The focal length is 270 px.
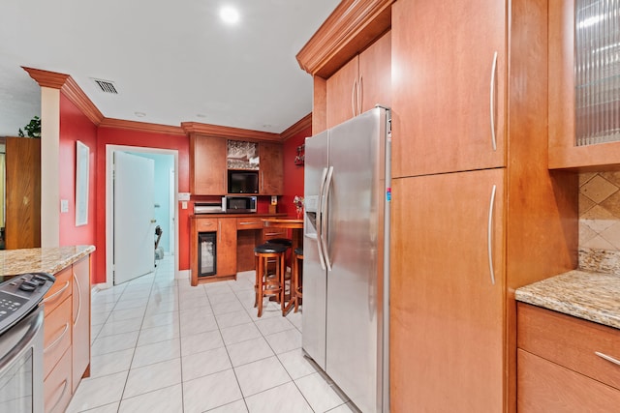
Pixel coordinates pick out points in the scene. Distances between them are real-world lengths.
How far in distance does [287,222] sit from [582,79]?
2.35m

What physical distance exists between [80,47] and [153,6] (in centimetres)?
94

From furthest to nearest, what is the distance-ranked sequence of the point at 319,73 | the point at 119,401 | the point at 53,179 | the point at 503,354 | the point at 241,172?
the point at 241,172
the point at 53,179
the point at 319,73
the point at 119,401
the point at 503,354

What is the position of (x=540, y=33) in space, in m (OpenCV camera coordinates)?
(0.92, -0.69, 1.07)

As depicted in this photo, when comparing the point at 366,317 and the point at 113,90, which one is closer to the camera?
the point at 366,317

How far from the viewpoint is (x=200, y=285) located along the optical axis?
4.00 m

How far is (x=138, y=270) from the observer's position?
432 cm

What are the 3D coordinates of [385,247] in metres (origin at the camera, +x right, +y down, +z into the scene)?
(0.40, 0.22, 1.43)

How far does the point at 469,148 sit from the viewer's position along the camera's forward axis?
1.04 m

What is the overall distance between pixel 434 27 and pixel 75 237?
3.91 meters

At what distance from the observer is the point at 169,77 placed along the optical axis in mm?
2609

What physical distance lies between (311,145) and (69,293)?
176 centimetres

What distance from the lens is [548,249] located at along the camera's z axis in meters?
1.11

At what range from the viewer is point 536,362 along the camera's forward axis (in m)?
0.92

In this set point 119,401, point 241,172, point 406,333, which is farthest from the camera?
point 241,172

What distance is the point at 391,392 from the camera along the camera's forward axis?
1395 mm

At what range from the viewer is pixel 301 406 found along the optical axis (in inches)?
63.8

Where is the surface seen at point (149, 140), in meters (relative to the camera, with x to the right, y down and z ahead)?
(-2.47, -1.02, 4.14)

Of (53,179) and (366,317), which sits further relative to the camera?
(53,179)

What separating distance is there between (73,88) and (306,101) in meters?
2.44

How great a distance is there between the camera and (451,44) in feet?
3.60

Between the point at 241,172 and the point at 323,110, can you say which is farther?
the point at 241,172

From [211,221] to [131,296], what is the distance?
1.40 m
